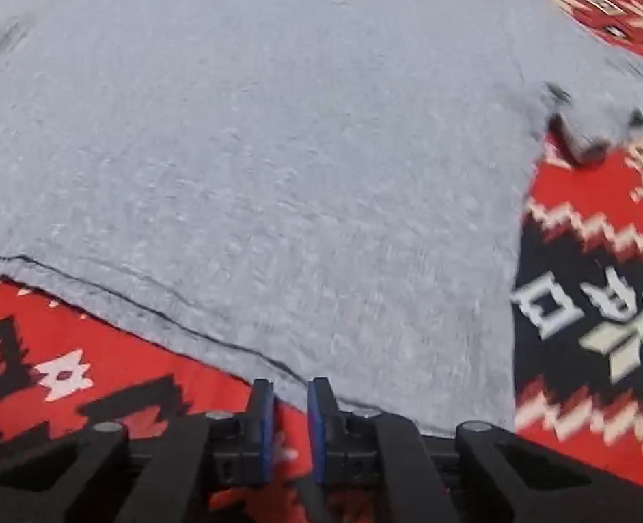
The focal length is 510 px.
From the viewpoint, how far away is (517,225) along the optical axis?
209 millimetres

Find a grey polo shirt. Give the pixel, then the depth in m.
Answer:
[240,147], 0.239 m

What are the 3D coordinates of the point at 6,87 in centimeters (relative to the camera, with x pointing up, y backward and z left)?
(12.0, -28.1, 21.2)

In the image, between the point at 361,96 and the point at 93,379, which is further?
the point at 361,96

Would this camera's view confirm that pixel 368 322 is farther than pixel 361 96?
No

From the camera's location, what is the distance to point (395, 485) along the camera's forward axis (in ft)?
0.229

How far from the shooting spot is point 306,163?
0.233 meters

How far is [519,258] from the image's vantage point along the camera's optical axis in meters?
0.207

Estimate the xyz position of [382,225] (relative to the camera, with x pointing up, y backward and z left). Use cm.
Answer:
(1.5, -21.3, -2.6)

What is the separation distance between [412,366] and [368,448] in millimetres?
87

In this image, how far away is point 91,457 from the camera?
0.236 ft

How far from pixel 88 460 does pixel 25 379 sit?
5.34 inches

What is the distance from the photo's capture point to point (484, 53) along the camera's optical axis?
28.8cm

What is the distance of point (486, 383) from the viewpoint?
170mm

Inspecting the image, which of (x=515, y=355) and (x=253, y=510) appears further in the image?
(x=515, y=355)

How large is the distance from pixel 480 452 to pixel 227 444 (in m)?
0.048

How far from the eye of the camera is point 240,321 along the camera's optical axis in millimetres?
187

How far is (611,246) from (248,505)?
192 mm
